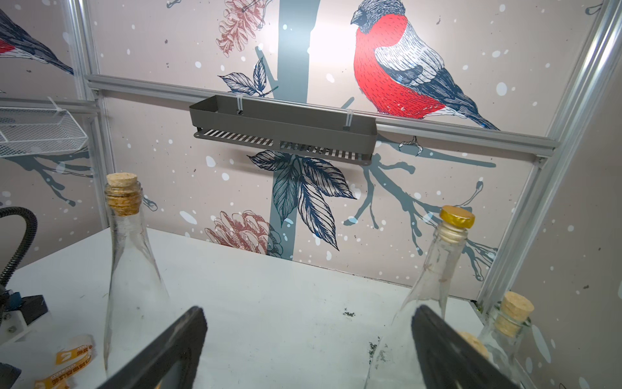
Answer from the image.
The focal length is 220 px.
Operator: Compute the depth of the tall corked bottle @ (394, 368) in camera coordinates.
A) 0.263 m
B) 0.467 m
Robot: A)
Operator: How far does the rough cork stopper @ (517, 307) extend at its longest?
A) 0.023 m
B) 0.039 m
C) 0.013 m
Robot: B)
Operator: please estimate depth for the rough cork stopper @ (517, 307)
A) 0.358 m
B) 1.095 m
C) 0.205 m
D) 0.626 m
Robot: C)
